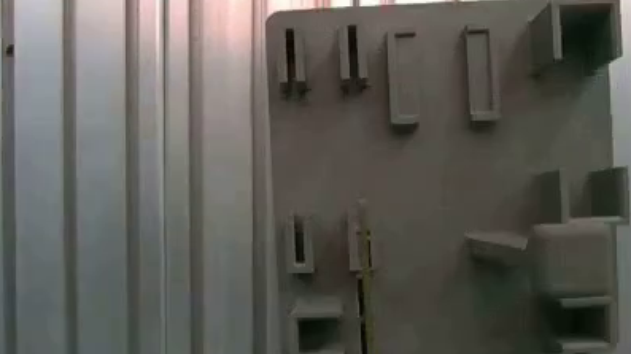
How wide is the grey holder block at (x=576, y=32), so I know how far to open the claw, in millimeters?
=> 48 mm
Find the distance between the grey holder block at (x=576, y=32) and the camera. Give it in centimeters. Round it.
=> 37 cm
